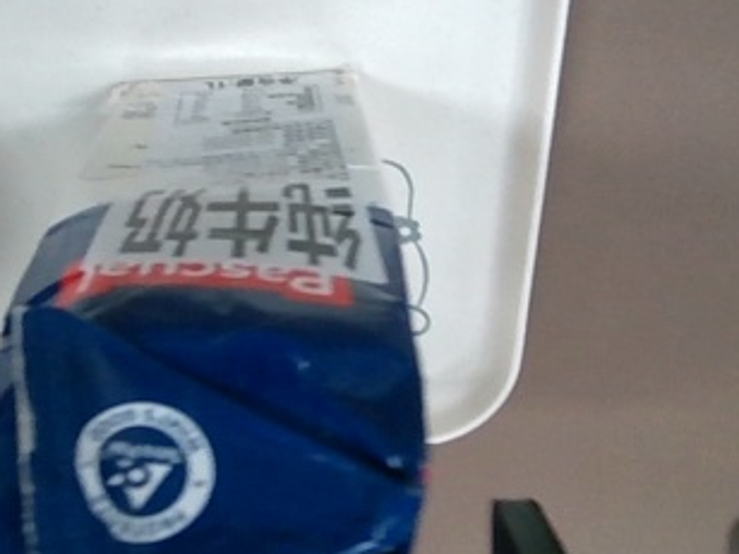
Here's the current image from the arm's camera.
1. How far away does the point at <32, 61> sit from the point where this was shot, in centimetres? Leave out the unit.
27.1
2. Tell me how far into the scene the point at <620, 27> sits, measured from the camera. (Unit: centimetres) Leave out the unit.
28.7
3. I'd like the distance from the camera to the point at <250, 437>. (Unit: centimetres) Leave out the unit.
11.1
